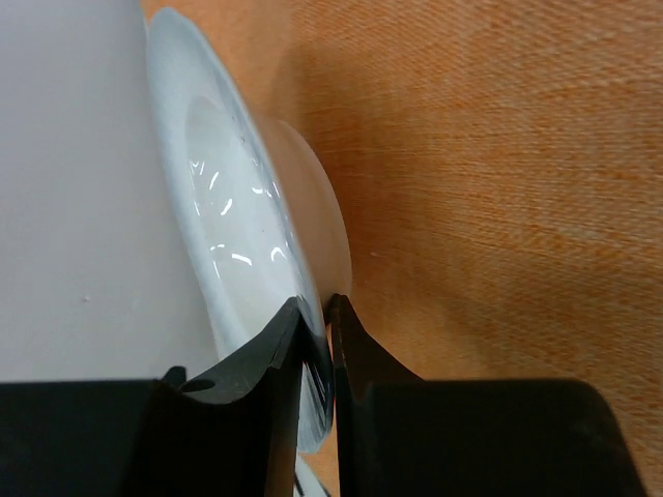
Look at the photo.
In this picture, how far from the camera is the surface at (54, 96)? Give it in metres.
It's about 0.607 m away.
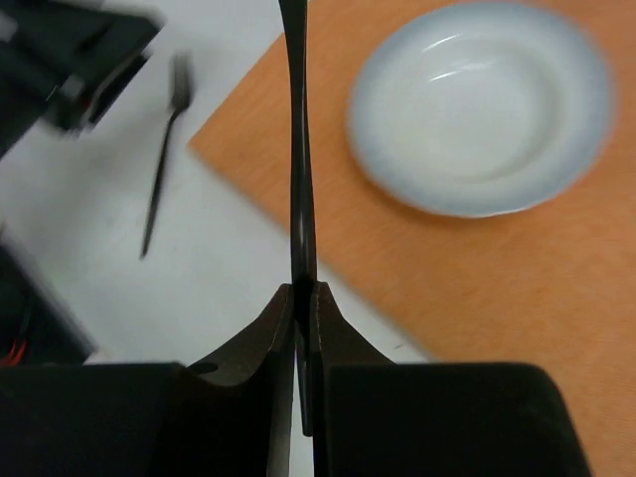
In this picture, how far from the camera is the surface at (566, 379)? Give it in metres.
It's about 0.253 m away.
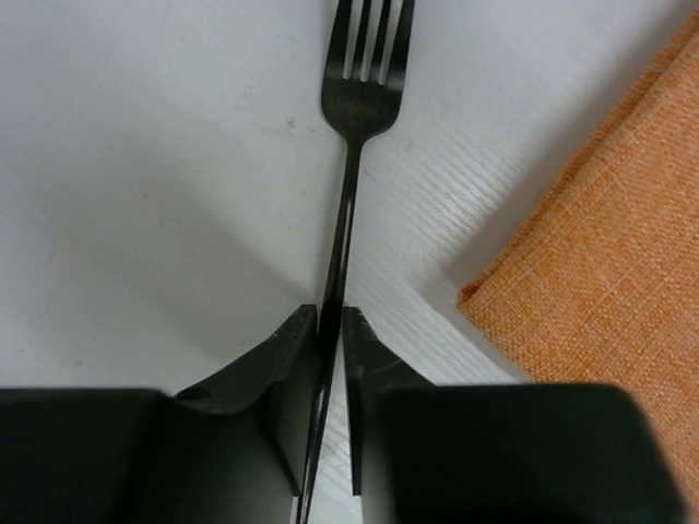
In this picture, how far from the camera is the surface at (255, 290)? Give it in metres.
It's about 0.147 m away.
